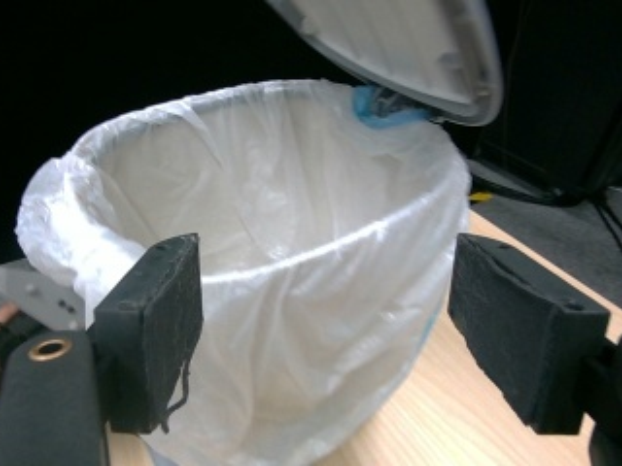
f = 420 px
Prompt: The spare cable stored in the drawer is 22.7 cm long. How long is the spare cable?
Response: The spare cable is 22.7 cm long.

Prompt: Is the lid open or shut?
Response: It is open

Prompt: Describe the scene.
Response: A bin lined with a thin white plastic bag stands on a light wood surface, with its pale lid raised. Two dark gripper fingers reach in from the left and right edges. The background is mostly black, with some dark cables on the right.

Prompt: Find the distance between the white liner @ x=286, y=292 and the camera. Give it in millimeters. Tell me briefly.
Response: Depth: 175mm.

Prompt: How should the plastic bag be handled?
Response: Gently, so the thin plastic doesn't tear

